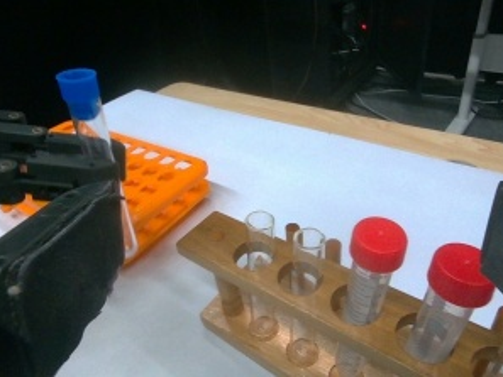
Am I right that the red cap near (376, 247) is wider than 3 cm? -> Nope.
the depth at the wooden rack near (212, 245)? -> 20.9 cm.
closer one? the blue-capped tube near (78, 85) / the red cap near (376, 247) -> The red cap.
